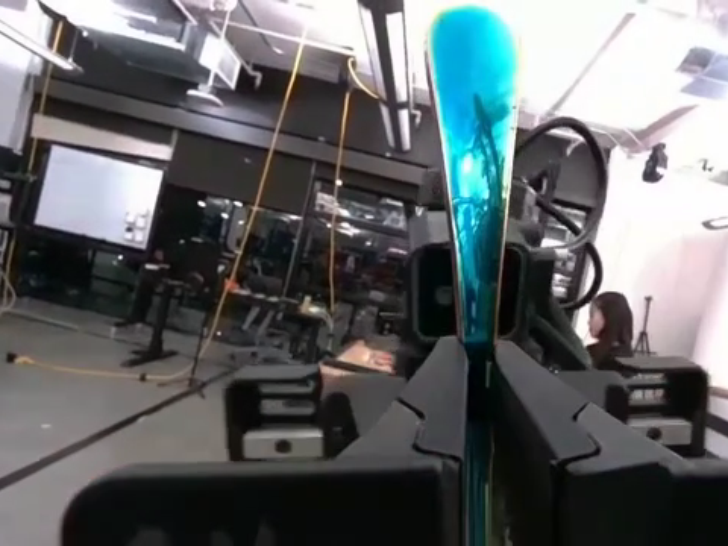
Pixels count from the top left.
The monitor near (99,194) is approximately 109 cm in width.
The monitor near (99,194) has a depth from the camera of 480 cm.
